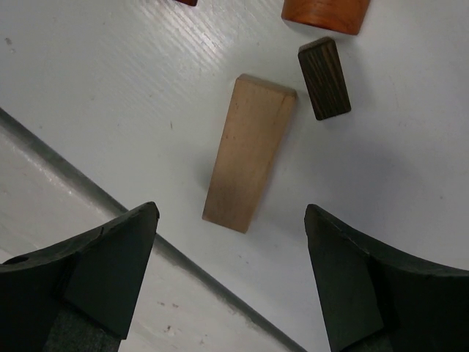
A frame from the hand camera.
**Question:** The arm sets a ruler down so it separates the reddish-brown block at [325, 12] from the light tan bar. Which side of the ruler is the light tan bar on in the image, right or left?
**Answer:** left

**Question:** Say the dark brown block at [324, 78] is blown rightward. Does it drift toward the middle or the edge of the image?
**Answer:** the edge

